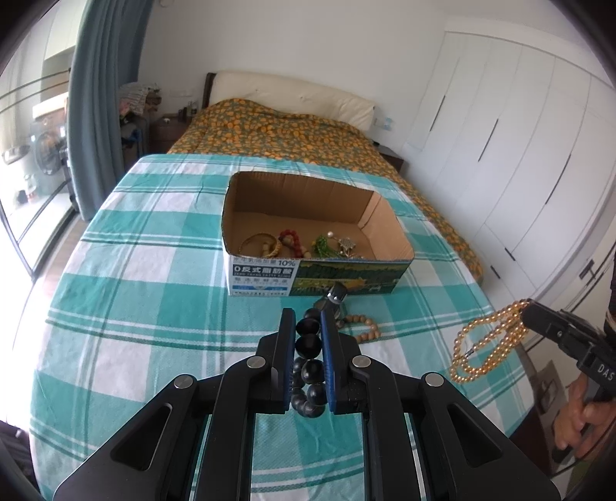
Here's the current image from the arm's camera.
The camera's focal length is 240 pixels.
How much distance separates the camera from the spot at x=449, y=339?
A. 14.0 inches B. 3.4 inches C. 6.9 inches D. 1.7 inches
A.
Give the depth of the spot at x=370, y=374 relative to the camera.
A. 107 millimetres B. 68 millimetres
B.
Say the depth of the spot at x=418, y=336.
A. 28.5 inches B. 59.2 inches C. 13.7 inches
C.
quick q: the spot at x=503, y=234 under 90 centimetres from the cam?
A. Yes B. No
B.
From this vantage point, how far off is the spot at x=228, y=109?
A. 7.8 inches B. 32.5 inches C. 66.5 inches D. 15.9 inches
C.
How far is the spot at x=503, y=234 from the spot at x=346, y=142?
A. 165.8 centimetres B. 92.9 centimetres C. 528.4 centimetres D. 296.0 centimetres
A.
